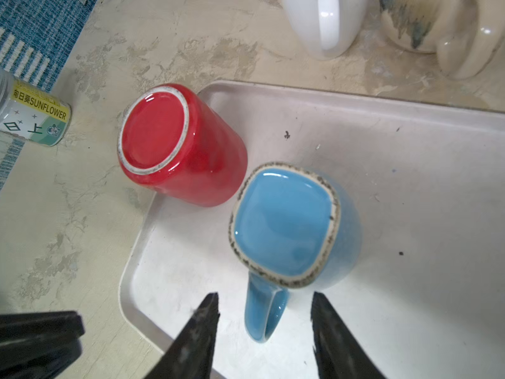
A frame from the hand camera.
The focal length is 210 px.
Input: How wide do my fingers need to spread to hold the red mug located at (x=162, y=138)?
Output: From the image, the width of the red mug located at (x=162, y=138) is estimated at 7.9 centimetres.
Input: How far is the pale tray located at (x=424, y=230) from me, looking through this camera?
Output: Relative to the camera, the pale tray located at (x=424, y=230) sits at a depth of 16.6 centimetres.
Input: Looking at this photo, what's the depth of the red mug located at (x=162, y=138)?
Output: The red mug located at (x=162, y=138) lies at roughly 16.7 centimetres from the camera.
